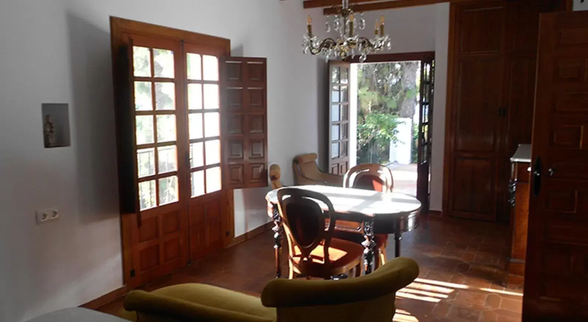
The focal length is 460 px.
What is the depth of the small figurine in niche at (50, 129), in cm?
316.8
